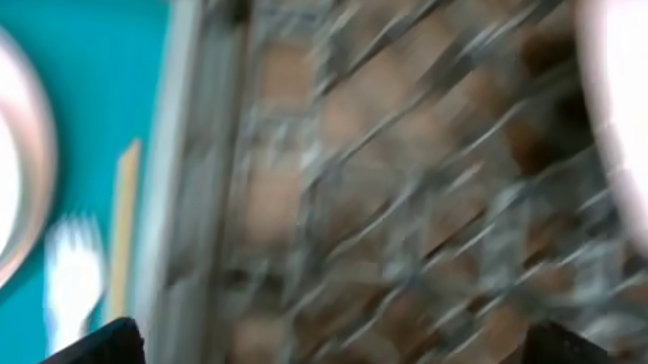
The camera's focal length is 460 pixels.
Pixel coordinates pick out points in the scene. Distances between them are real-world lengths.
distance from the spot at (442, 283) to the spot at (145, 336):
6.0 inches.
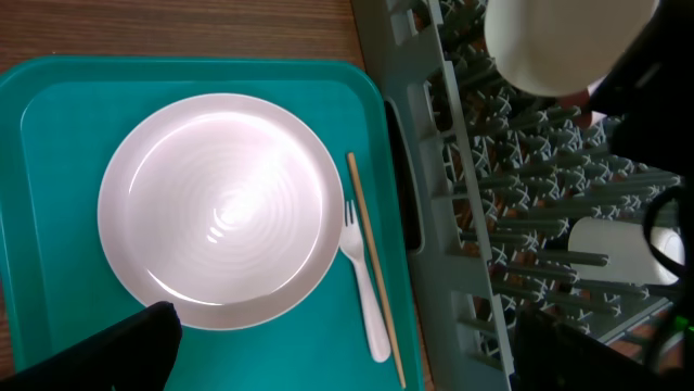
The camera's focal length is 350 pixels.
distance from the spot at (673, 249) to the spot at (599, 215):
3.8 inches.
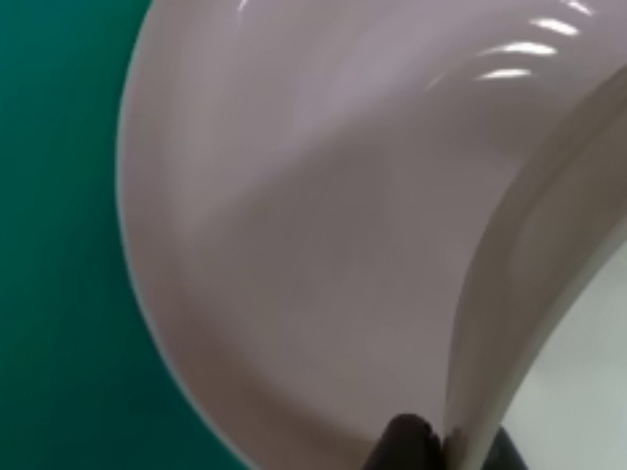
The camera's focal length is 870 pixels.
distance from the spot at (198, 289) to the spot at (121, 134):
1.6 inches.
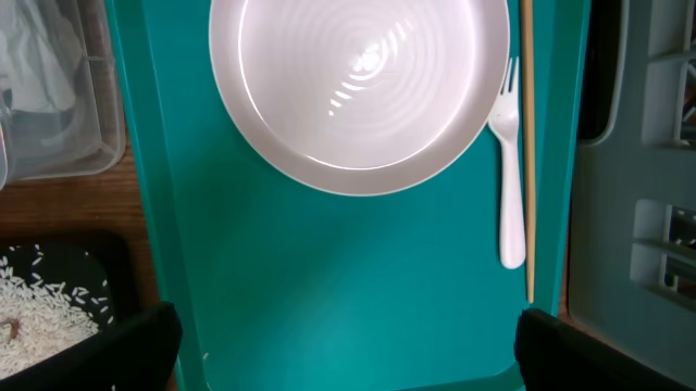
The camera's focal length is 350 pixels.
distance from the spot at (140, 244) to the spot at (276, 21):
7.1 inches.
